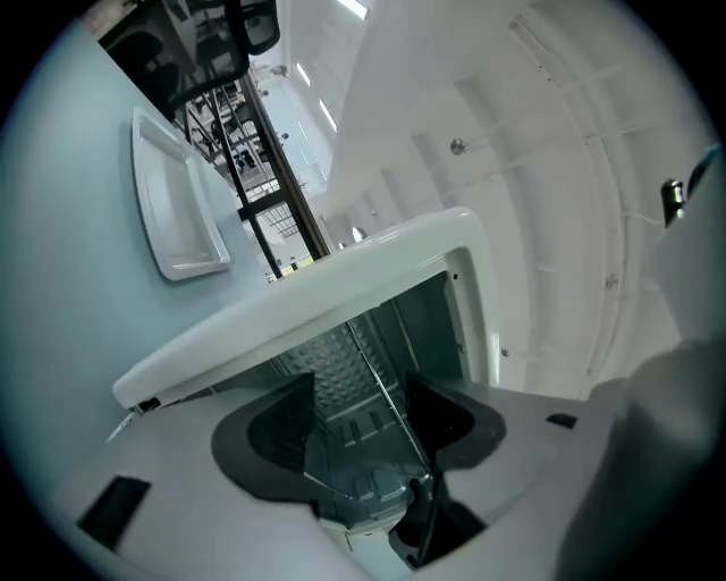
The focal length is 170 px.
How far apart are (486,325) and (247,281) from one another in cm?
49.2

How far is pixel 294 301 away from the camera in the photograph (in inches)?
2.54

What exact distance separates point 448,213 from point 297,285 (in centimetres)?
7.6

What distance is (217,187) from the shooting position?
392mm

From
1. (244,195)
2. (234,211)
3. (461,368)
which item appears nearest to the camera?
(461,368)

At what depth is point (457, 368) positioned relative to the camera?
125 millimetres

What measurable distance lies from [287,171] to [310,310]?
80.2cm

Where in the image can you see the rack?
(380, 381)

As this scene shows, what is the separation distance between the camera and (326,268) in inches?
2.61

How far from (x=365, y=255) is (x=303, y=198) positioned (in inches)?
29.27

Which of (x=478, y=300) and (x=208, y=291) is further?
(x=208, y=291)

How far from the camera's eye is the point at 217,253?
0.293 m

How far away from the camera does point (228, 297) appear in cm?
28.8

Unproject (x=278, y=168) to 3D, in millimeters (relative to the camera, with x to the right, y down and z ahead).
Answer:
(-352, -518, 598)

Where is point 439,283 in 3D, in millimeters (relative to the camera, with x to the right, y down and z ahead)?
(45, -4, 95)

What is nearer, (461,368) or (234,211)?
(461,368)

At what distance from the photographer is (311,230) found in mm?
677

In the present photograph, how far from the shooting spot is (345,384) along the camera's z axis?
0.357 meters
